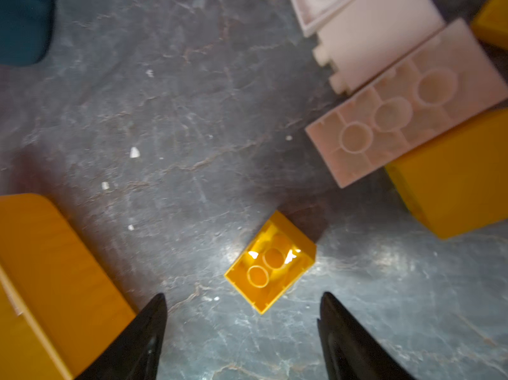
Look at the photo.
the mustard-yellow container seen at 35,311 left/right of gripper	left
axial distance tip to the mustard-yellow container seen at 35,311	0.04 metres
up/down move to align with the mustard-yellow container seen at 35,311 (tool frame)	0.06 metres down
